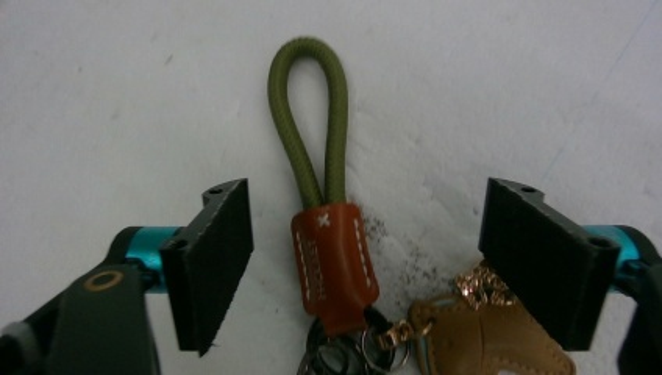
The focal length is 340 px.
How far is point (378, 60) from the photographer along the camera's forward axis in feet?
0.42

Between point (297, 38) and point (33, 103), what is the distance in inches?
4.90

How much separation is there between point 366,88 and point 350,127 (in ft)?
0.05

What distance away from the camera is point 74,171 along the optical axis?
0.14 metres

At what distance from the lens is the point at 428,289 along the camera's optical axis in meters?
0.11

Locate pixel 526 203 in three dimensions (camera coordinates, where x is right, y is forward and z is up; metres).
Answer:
(0.042, 0.073, -0.004)

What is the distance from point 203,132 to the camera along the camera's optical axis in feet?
0.44

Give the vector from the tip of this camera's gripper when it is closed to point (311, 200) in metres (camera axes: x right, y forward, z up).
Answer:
(-0.015, 0.002, 0.002)

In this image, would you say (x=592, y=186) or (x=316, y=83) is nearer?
(x=592, y=186)

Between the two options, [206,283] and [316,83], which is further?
[316,83]

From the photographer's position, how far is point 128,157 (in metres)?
0.14

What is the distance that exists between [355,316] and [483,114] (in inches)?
3.14

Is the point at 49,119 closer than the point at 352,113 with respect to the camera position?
No

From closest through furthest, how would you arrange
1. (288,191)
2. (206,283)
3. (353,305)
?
1. (206,283)
2. (353,305)
3. (288,191)

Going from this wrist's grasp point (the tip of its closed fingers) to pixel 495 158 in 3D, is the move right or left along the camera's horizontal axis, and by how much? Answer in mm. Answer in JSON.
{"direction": "right", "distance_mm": 47}

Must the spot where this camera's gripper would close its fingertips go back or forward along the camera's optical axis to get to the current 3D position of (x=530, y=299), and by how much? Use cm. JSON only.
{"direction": "back", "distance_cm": 3.9}

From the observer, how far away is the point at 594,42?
0.377ft

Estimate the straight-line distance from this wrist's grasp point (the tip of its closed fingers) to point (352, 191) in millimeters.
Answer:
9

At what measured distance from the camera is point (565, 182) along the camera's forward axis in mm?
109

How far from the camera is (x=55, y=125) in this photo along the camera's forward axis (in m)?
0.15

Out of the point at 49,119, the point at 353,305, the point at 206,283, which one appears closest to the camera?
the point at 206,283

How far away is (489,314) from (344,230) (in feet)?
0.16

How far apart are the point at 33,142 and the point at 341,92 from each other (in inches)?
5.40

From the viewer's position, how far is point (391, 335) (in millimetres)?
101

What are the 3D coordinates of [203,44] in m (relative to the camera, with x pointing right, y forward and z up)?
(-0.053, 0.142, 0.060)

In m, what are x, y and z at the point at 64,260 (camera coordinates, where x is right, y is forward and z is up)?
(-0.106, 0.134, -0.029)

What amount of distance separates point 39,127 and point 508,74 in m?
0.19
